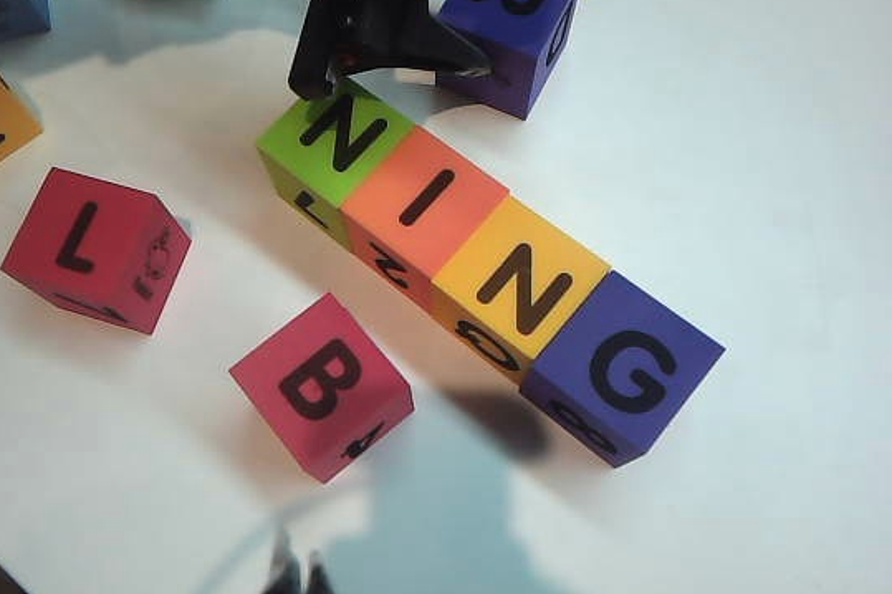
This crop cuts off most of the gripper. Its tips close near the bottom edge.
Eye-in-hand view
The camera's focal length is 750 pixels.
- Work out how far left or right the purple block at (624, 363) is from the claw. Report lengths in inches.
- Right 3.9 inches
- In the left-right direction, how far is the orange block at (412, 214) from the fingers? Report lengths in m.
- Right 0.021 meters
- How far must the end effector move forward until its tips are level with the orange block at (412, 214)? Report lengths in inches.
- Approx. 8.5 inches
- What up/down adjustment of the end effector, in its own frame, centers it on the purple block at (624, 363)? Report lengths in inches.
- Down 3.5 inches
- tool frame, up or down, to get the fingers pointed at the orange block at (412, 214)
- Down
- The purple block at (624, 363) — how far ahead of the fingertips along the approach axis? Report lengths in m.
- Approx. 0.165 meters
